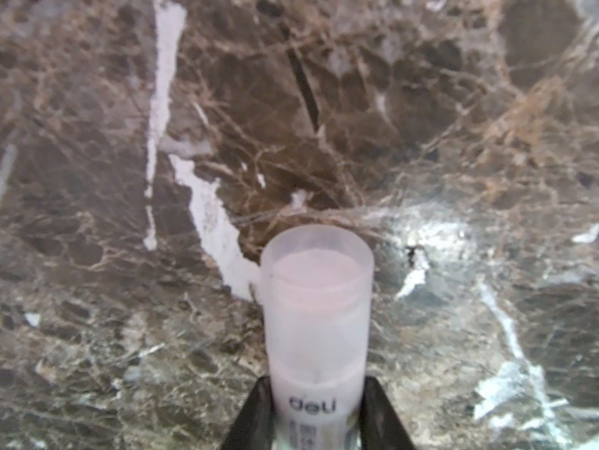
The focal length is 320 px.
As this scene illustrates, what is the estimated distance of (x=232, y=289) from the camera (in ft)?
0.308

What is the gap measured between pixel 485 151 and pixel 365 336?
0.050 metres

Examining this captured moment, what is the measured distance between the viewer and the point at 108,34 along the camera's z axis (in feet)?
0.218

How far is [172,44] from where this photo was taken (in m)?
0.067

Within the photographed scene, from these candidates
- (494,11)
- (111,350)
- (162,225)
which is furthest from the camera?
(111,350)

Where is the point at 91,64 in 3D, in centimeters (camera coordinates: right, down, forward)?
(-4.4, -3.2, 6.9)

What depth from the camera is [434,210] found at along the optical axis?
0.264ft

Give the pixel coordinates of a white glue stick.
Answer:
[318, 312]

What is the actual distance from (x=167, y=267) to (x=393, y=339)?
70mm

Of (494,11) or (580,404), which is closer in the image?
(494,11)

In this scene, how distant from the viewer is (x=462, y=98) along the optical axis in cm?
6.8

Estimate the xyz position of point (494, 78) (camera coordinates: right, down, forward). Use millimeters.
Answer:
(42, -29, 66)

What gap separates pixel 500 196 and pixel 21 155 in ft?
0.381

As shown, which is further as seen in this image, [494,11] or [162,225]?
[162,225]

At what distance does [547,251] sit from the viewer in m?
0.084

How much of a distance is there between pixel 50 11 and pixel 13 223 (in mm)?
51

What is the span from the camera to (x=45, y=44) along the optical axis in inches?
2.67

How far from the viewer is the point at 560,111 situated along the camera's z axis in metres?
0.068
